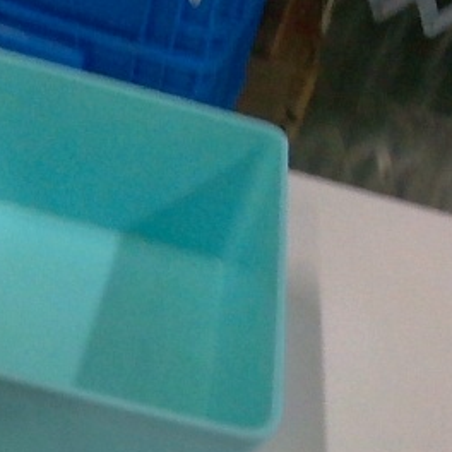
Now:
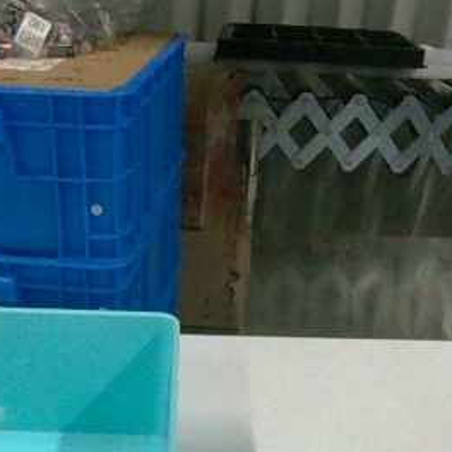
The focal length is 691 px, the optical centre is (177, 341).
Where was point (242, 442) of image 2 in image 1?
[306, 289]
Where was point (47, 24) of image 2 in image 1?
out of view
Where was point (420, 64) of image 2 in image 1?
out of view
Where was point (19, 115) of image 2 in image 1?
out of view
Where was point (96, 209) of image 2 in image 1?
out of view
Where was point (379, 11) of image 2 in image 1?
out of view
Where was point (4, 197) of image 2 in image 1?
out of view
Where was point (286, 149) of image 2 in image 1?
out of view
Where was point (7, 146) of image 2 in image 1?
out of view
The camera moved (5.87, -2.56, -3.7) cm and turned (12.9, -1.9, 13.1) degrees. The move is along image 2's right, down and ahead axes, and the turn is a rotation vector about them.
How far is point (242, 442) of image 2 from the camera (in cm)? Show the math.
In image 1: (306, 289)
Lens distortion: small
With the camera's turn undone = (306, 289) rotated by (-12.9, 1.9, -13.1) degrees = (333, 413)
Shift in x = 333 − 242 = 91 px
Pixels from centre = 333 − 177 = 156 px
Depth = (focal length × move right − pixels from centre × move ahead) / shift = (691 × 5.87 − 156 × (-3.7)) / 91 = (4056.17 − (-577.2)) / 91 = 4633.37 / 91 = 50.9 cm
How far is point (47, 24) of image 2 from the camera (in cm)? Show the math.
In image 1: out of view, so can't triangulate
Depth by eye ≈ 78.0 cm
